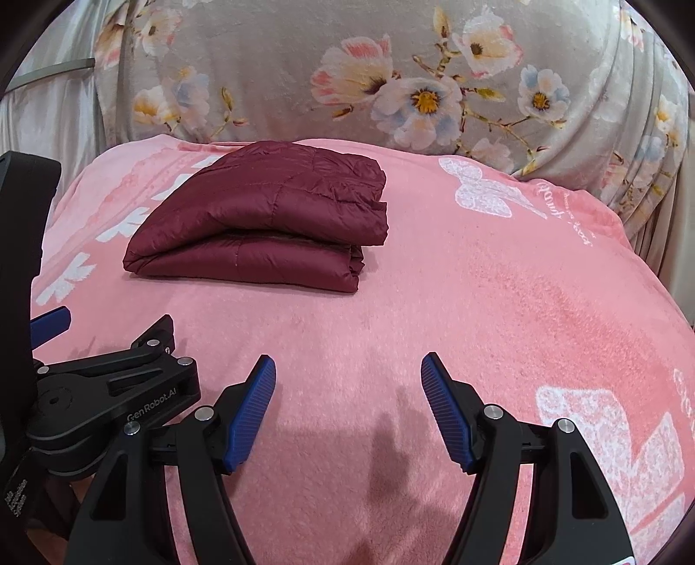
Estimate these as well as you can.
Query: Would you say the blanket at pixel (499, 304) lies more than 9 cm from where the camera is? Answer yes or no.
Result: Yes
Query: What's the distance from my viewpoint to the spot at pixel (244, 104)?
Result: 50.2 cm
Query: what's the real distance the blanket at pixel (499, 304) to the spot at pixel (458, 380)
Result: 9.9 cm
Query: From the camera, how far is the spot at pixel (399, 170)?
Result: 47.4 cm
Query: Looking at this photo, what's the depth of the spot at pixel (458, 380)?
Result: 15.9 cm
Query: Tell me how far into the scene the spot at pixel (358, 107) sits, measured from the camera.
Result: 51.5 cm
